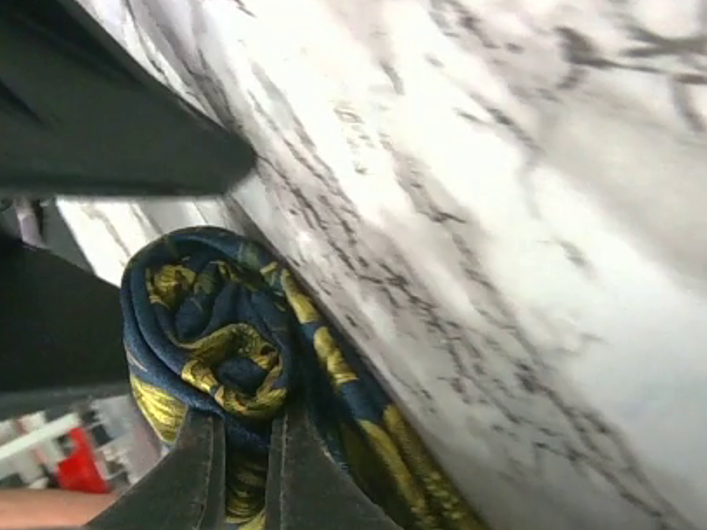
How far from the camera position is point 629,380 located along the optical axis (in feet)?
0.257

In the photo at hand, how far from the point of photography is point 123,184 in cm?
12.4

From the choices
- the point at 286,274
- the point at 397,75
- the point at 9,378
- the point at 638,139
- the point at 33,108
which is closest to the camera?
the point at 638,139

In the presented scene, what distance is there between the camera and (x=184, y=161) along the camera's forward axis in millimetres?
128

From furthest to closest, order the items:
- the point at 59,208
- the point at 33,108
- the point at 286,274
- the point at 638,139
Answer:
the point at 59,208
the point at 286,274
the point at 33,108
the point at 638,139

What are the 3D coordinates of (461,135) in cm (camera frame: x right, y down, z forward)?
(1.3, -1.6, 8.6)

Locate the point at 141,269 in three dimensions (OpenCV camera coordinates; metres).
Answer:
(-0.046, 0.001, 0.146)

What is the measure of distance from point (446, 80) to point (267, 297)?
72 millimetres

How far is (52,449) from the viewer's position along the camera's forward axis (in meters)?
2.179

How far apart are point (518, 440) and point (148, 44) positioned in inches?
4.90

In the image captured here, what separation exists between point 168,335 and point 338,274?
3.8cm

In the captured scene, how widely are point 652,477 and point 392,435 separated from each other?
0.054m

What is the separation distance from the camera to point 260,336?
0.140 meters

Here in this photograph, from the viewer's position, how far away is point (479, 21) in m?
0.077

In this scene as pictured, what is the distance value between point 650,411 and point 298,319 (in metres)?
0.077

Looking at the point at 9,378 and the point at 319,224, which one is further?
the point at 9,378

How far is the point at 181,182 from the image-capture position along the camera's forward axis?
0.129 metres

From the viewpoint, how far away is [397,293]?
4.46 inches

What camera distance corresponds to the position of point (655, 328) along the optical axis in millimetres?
72

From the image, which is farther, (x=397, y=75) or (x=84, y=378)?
(x=84, y=378)

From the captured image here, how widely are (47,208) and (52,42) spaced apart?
370 mm

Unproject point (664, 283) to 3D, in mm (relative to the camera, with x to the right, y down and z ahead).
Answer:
(30, 2, 70)

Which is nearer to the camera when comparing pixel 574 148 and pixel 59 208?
pixel 574 148
